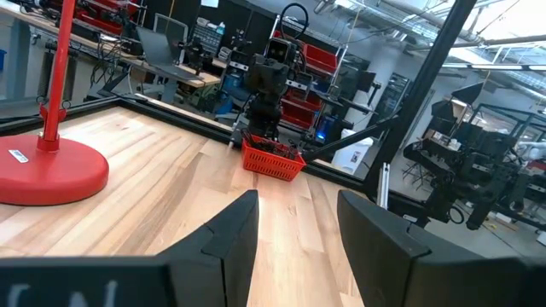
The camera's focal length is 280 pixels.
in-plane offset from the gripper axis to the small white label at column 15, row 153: left: 34.1 cm; down: 6.0 cm
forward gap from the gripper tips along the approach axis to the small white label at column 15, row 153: 23.1 cm
